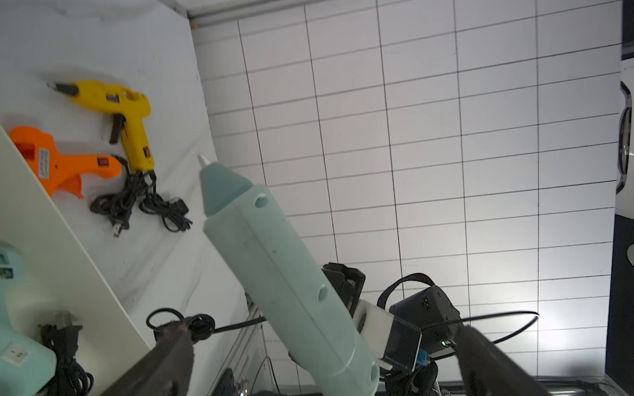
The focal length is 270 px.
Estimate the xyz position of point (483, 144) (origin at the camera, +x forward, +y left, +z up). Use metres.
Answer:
(0.642, -0.395, 0.121)

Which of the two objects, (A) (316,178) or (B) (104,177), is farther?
(A) (316,178)

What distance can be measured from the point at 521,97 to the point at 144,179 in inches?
30.65

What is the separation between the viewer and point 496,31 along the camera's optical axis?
585 mm

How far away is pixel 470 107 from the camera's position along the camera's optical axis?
62.7 cm

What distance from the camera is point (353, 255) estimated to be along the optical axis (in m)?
0.744

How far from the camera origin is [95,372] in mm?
330

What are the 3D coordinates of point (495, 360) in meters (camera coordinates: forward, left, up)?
(0.076, -0.049, -0.042)

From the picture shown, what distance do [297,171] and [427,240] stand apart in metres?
0.378

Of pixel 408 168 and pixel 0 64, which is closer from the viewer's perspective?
pixel 0 64

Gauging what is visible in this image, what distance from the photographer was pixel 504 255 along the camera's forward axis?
0.699m

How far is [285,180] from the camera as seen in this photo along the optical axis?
0.713m

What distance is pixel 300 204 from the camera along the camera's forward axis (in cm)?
72.6

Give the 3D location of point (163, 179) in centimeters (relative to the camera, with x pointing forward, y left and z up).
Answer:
(48.4, 27.8, 3.3)

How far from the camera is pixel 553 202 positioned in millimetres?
656

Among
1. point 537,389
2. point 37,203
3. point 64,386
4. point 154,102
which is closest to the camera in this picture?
point 537,389

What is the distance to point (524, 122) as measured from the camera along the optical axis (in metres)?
0.622

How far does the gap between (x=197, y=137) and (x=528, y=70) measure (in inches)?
29.83

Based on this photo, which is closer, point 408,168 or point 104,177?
point 104,177

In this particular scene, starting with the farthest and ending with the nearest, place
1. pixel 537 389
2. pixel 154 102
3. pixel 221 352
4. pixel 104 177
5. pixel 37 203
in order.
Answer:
pixel 221 352
pixel 154 102
pixel 104 177
pixel 37 203
pixel 537 389

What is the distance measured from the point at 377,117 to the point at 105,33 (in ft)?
1.756

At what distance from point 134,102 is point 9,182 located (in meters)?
0.217
